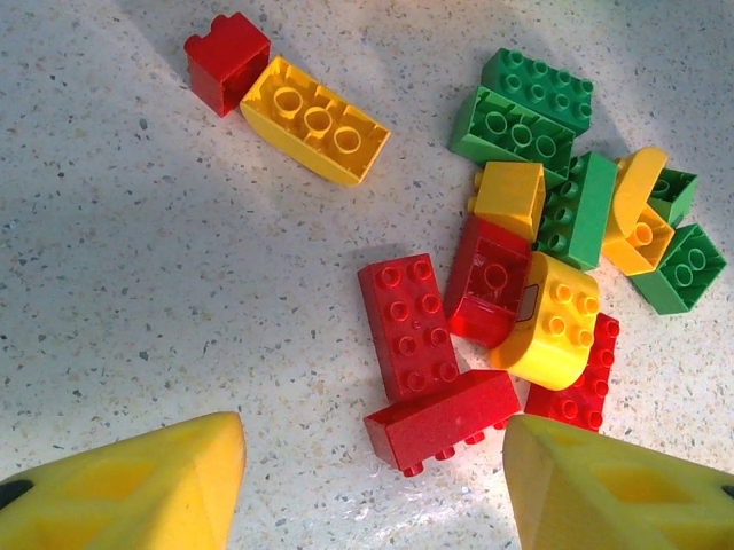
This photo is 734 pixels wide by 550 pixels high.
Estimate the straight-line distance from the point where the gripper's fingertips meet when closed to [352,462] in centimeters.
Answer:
12.4

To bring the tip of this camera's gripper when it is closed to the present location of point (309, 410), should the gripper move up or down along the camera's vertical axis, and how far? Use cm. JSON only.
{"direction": "down", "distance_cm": 2.8}

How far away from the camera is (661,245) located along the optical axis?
25.4 cm

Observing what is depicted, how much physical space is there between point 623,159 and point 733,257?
5.08 inches

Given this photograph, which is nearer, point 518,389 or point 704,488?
point 704,488

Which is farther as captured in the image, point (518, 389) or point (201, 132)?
point (518, 389)

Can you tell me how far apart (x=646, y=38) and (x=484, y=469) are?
12.41 inches

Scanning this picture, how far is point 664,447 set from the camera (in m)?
0.258

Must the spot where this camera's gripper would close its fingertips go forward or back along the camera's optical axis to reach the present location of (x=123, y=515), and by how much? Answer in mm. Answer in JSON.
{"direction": "back", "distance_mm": 37}

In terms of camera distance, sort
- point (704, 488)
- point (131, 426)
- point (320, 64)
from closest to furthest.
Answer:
point (704, 488) < point (131, 426) < point (320, 64)

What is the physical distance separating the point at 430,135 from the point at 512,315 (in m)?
0.108

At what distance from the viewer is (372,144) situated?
0.212 meters

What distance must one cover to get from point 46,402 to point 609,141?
33.5cm

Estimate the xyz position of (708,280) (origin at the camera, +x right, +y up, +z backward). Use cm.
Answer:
(20.1, -0.3, -26.0)

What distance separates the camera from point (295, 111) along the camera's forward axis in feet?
0.672

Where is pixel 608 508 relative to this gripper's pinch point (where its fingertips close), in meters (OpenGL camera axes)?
(0.030, 0.004, 0.036)

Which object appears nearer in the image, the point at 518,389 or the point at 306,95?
the point at 306,95

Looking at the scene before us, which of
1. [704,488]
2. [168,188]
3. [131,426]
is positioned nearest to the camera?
[704,488]

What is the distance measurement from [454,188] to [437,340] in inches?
3.53

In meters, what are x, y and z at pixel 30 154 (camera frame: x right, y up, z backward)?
(-0.144, 0.051, -0.188)

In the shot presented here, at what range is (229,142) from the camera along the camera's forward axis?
21.5 centimetres

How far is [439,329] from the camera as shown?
0.204 m

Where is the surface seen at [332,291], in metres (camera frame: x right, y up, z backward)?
(-0.017, -0.008, -0.217)

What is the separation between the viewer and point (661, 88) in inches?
12.22

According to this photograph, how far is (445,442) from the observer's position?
188 millimetres

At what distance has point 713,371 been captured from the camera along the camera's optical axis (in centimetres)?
27.9

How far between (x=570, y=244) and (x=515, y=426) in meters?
0.163
